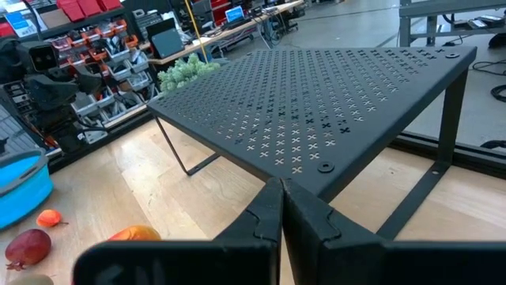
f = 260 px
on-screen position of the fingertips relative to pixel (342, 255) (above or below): above
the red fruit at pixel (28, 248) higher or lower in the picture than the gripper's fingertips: lower
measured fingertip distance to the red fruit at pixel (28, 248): 42.1 cm
